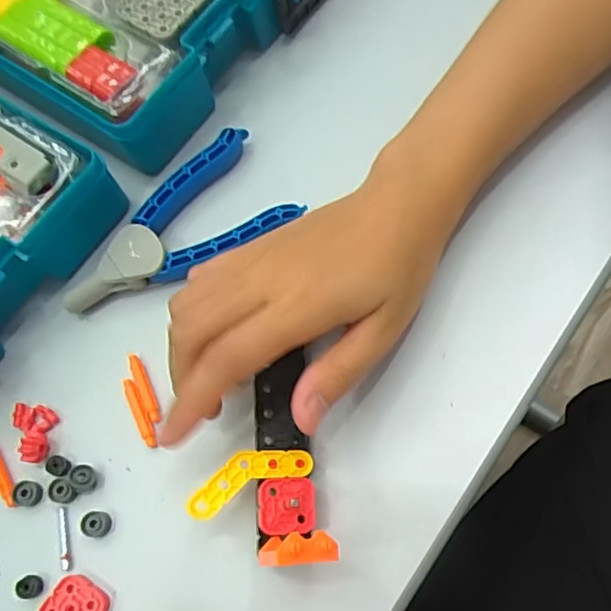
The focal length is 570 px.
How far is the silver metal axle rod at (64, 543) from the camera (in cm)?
27.2
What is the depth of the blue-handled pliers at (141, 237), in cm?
30.5
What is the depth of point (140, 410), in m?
0.28
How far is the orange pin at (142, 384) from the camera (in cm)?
29.0
